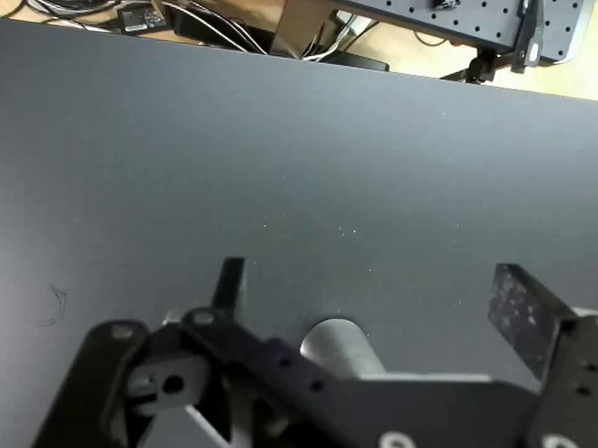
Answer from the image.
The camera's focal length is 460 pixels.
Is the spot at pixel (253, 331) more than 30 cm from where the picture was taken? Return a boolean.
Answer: true
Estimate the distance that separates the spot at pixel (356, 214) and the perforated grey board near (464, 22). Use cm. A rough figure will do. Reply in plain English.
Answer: The real-world distance between the spot at pixel (356, 214) and the perforated grey board near (464, 22) is approximately 34 cm.
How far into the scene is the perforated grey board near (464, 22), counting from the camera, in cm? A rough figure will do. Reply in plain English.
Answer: Relative to the camera, the perforated grey board near (464, 22) sits at a depth of 69 cm.
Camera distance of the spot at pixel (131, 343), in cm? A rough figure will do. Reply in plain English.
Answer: The spot at pixel (131, 343) appears at a camera distance of 10 cm.
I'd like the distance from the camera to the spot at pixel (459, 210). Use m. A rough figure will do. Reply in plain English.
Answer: From the viewpoint of this photo, the spot at pixel (459, 210) is 0.64 m away.
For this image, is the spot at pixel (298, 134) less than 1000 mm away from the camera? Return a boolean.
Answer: true
